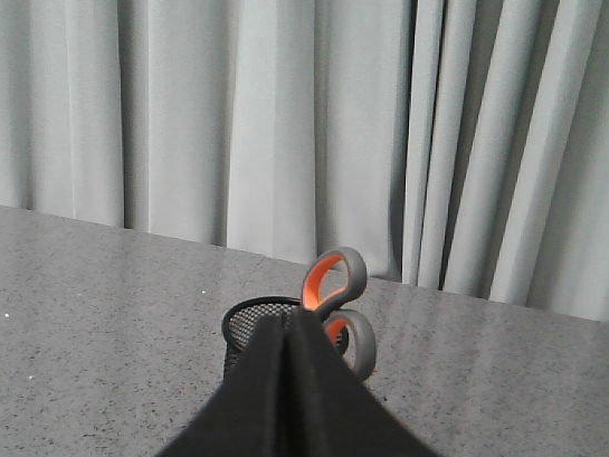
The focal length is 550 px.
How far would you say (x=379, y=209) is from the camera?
0.747 m

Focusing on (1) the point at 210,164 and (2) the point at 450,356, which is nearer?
(2) the point at 450,356

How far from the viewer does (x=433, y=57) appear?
0.660 m

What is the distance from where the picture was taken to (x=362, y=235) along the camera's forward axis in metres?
0.766

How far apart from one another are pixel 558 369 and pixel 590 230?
0.221 metres

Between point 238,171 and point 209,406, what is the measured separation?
2.198 feet

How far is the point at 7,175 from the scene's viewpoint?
2.624ft

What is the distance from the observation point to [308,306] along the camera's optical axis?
1.158ft

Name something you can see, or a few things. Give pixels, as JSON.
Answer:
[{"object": "bucket", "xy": [249, 322]}]

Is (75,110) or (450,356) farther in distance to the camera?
(75,110)

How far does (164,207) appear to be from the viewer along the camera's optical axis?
0.764 meters

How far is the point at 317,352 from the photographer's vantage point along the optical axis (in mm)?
95

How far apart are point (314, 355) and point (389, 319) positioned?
54.6 centimetres

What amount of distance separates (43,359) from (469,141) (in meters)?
0.540

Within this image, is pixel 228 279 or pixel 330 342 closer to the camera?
pixel 330 342

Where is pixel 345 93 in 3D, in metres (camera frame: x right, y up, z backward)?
(0.054, 0.178, -0.714)

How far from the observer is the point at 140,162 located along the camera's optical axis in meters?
0.773

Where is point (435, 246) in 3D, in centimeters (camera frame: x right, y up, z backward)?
(16.9, -2.3, -71.5)
